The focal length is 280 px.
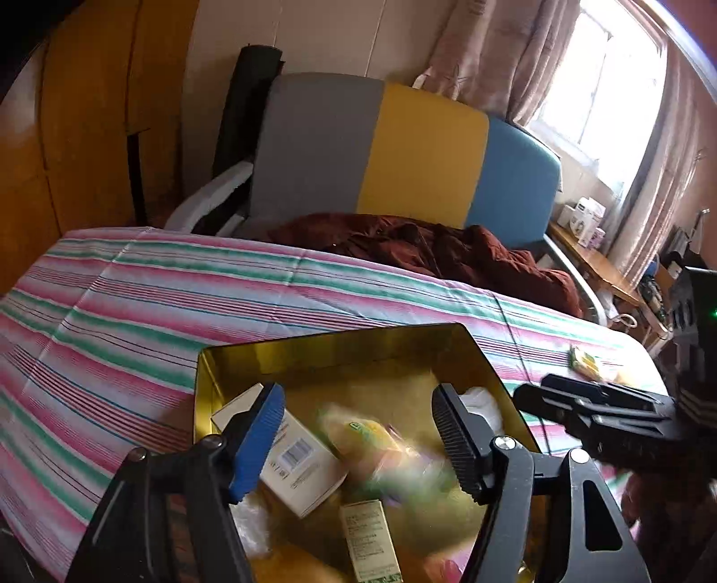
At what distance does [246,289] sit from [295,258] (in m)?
0.098

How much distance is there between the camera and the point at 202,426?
17.5cm

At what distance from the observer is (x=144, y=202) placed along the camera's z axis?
2.511 feet

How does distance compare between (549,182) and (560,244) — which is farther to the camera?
(560,244)

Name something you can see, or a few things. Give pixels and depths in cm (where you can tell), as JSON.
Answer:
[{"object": "gold tin", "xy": [331, 345], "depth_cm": 26.4}, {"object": "white box", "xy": [291, 453], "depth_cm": 16.8}, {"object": "snack packet", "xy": [376, 449]}, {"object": "small cream carton", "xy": [369, 542], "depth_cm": 14.1}]

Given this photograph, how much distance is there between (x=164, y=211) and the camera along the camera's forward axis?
0.942m

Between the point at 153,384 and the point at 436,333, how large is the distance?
31.4 centimetres

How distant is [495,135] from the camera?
28.32 inches

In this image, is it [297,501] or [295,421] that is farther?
[295,421]

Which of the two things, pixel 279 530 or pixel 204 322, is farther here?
pixel 204 322

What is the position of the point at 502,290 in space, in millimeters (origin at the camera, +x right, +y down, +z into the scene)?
(379, -64, 645)

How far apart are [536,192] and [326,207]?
794mm

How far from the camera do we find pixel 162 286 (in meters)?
0.318

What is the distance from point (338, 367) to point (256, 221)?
773mm

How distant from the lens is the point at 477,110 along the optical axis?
69.9cm

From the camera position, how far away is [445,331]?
29.9 cm

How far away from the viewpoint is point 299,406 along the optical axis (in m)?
0.248

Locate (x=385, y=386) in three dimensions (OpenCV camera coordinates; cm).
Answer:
(3.0, 7.5, 28.2)
